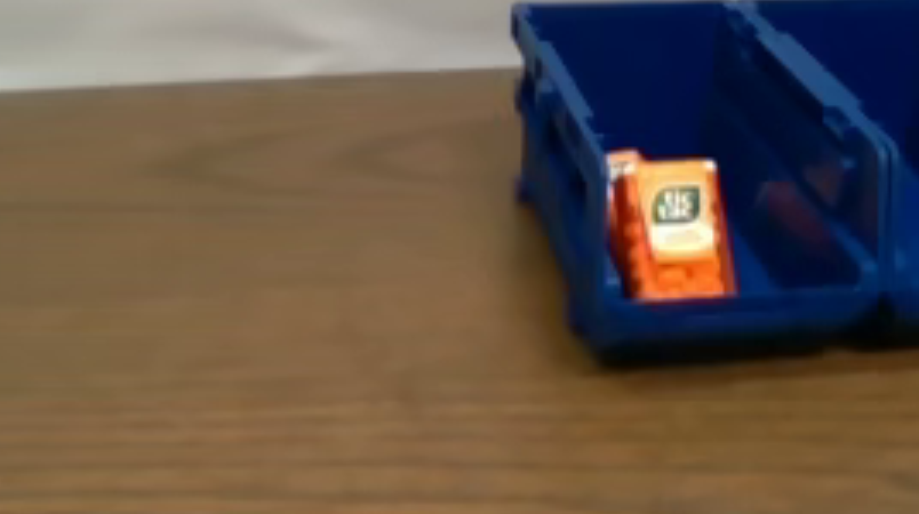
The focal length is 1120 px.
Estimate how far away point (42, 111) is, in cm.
57.9
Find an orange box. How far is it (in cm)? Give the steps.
Location: (663, 217)
Edges: (611, 227), (724, 223)
Apparent size = sqrt((724 - 611)^2 + (227 - 223)^2) = 113 px
True size: about 4.1 cm
Distance = focal length * true size / apparent size = 1120 * 4.1 / 113 = 40.6 cm
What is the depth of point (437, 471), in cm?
35.4
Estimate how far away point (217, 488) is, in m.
0.346
